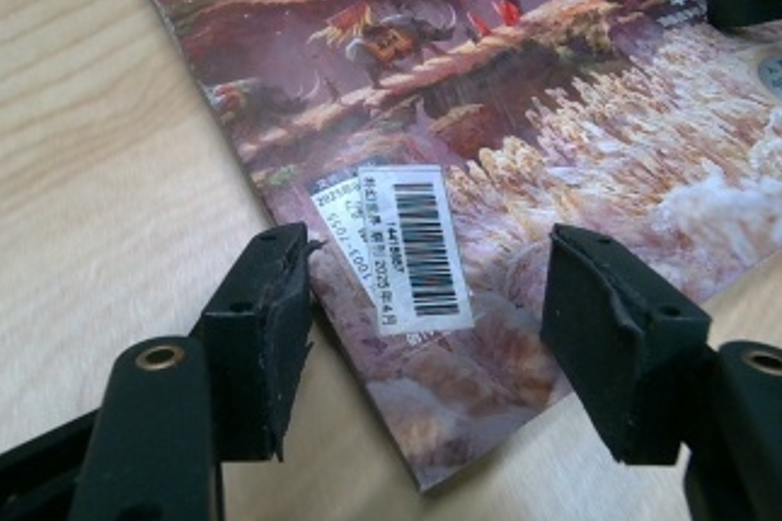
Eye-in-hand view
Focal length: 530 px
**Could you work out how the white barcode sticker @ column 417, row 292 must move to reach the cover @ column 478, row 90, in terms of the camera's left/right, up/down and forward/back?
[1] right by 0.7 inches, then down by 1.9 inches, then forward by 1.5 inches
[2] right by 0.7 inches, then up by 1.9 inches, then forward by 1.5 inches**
2

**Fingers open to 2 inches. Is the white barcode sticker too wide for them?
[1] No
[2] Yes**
1

